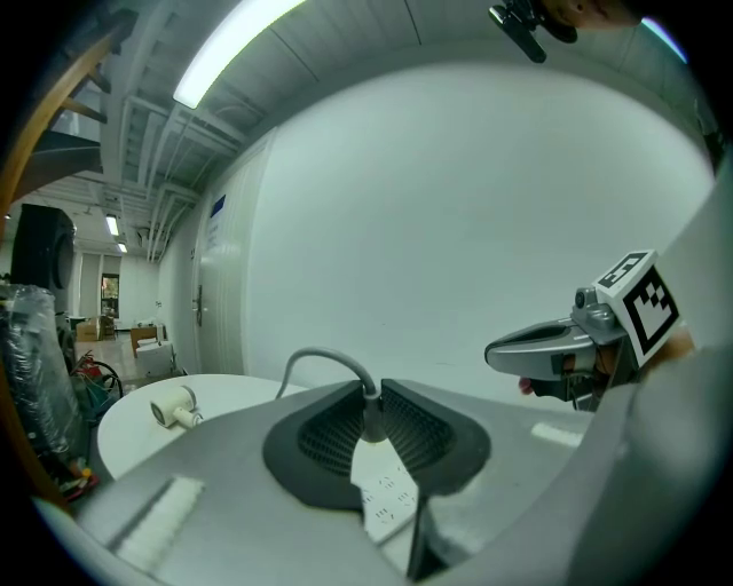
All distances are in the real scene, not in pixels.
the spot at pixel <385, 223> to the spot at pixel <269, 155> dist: 0.857 m.
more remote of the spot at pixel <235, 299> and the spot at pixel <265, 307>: The spot at pixel <235, 299>.
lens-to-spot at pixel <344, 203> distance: 0.508 m.
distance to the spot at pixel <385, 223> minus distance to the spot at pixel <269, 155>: -0.268 m.
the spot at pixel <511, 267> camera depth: 0.328 m.
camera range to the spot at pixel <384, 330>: 0.449 m.
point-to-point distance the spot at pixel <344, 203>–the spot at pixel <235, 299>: 0.732 m.
